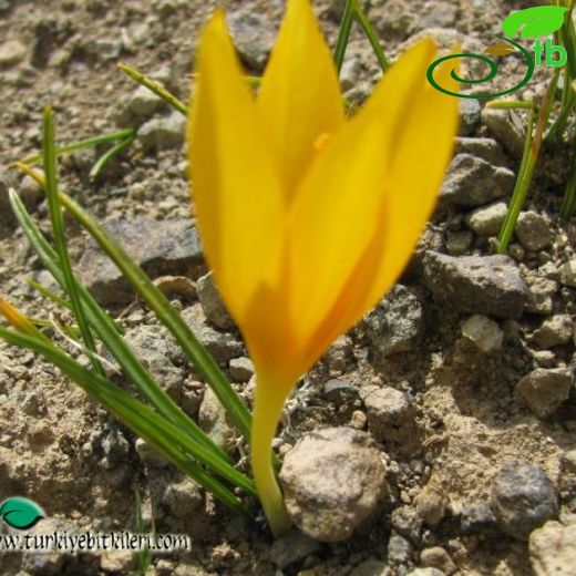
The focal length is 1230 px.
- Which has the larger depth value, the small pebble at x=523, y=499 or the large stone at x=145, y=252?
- the large stone
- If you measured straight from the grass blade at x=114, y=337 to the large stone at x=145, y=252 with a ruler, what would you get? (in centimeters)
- about 4.2 centimeters
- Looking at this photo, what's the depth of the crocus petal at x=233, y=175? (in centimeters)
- about 11.6 centimeters
